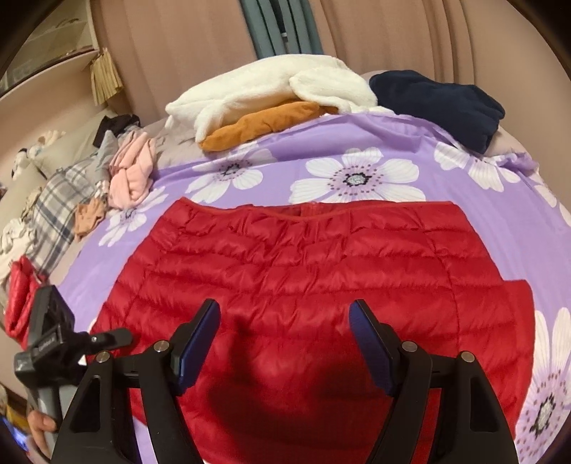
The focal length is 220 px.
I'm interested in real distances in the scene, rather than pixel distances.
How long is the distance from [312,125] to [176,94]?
120.9 cm

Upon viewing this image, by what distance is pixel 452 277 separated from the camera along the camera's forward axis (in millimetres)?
129

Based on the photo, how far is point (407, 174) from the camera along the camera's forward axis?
0.332 meters

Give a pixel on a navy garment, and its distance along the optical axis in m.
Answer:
[438, 103], 0.301 m

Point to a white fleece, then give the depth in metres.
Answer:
(271, 89), 0.417 metres

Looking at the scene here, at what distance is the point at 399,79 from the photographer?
0.349m

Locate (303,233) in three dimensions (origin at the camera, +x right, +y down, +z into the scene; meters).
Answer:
(0.017, -0.010, 0.196)

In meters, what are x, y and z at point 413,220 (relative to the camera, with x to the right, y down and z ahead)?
(0.114, -0.022, 0.171)

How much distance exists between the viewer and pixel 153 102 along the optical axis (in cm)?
107.2

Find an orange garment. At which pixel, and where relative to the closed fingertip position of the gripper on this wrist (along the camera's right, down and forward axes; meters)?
(261, 125), offset (-0.054, -0.305, 0.311)

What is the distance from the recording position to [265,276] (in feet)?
0.567

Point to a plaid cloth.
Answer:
(54,214)

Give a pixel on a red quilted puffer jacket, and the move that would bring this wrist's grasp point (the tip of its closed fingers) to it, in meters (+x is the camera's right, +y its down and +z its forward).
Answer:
[303,271], offset (0.013, -0.017, 0.037)

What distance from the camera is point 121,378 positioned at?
5.6 cm

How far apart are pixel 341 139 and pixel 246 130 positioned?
213 mm

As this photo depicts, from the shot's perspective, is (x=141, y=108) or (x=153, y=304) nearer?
(x=153, y=304)

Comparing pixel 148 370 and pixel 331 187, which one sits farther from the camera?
pixel 331 187

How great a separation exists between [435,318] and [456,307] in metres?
0.021

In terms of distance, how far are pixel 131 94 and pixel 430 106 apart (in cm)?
173.6

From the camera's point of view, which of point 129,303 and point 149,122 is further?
point 149,122

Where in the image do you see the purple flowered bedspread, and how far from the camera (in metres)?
(321,150), 0.432 metres

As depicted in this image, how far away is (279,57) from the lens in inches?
16.73

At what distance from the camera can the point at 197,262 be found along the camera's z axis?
0.638 feet
